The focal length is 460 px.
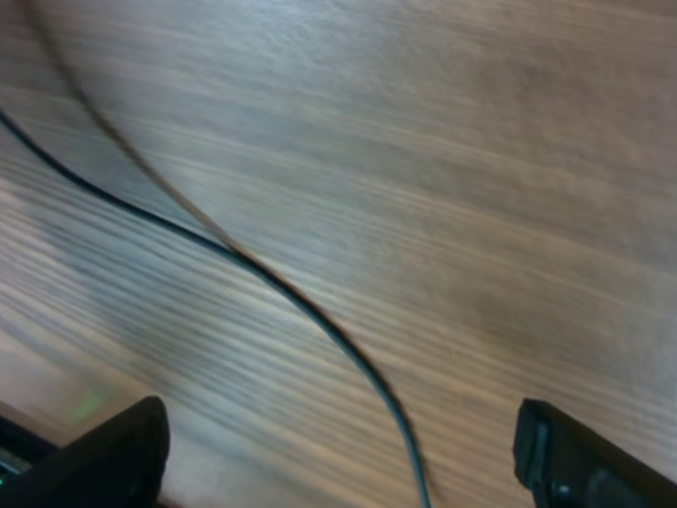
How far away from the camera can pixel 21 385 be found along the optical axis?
32.5cm

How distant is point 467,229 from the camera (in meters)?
0.15

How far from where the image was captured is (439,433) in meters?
0.20

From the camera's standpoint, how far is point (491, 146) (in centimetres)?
14.0

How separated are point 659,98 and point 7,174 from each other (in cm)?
27.9

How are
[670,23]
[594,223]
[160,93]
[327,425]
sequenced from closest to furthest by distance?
[670,23] → [594,223] → [160,93] → [327,425]

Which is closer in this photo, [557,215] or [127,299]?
[557,215]

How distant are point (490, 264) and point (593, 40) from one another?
0.07 meters

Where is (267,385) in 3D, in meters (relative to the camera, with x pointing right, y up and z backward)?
(-0.035, -0.065, -0.225)

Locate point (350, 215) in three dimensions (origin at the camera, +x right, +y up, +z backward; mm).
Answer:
(5, 14, -169)

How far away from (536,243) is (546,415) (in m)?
0.08

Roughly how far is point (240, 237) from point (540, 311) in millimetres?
120

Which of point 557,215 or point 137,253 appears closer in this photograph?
point 557,215

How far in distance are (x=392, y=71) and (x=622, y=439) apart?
15.3 centimetres

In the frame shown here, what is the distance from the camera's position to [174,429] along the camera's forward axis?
0.27 m

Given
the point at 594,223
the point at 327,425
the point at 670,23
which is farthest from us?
the point at 327,425

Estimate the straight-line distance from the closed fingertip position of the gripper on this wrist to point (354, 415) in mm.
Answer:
122

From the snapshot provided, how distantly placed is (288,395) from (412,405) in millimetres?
62

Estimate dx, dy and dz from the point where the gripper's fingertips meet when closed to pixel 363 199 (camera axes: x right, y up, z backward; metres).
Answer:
(0.007, 0.054, -0.069)

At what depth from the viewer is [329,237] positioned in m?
0.18

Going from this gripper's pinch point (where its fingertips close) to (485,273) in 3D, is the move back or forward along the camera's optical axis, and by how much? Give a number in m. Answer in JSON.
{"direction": "forward", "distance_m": 0.063}

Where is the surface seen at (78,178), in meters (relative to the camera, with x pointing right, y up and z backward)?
(-0.122, 0.035, -0.215)

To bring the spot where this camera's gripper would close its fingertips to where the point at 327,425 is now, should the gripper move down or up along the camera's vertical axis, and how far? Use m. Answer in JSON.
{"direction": "down", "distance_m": 0.048}

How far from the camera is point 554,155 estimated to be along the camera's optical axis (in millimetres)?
134

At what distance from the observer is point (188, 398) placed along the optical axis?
0.25m

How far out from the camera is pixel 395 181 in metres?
0.16
